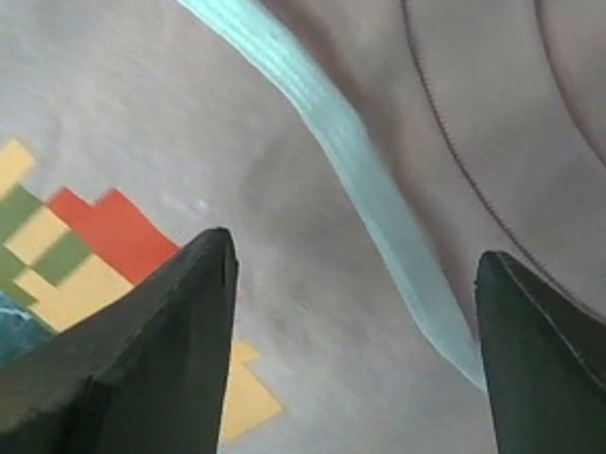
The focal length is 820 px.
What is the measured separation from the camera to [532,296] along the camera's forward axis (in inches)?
4.44

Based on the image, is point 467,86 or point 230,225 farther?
point 230,225

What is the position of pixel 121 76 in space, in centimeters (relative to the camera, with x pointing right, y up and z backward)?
(-3.2, 2.7, -14.8)

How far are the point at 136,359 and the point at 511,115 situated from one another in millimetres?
80

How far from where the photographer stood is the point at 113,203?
16.4 centimetres

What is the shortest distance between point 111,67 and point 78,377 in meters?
0.074

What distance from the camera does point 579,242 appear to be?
0.150 metres

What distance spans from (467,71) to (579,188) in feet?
0.099

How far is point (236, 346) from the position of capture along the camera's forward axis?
179mm

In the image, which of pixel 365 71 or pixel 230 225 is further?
pixel 230 225

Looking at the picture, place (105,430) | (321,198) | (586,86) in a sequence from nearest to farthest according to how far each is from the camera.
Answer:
(105,430) → (586,86) → (321,198)

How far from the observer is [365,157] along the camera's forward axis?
149 millimetres

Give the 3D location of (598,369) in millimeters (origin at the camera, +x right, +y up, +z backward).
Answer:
(32, -15, -88)

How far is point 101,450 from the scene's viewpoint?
0.262 feet

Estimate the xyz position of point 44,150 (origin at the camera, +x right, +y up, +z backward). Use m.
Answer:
(-0.049, 0.015, -0.160)

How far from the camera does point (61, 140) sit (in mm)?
158

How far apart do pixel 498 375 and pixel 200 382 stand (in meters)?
0.046

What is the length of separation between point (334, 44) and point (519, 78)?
0.033 m

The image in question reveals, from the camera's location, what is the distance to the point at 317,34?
5.45 inches

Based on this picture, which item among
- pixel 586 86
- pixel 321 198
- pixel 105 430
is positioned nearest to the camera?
pixel 105 430

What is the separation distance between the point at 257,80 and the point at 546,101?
2.01 inches

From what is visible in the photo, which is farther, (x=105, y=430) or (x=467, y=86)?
(x=467, y=86)

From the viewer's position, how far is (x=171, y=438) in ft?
0.357
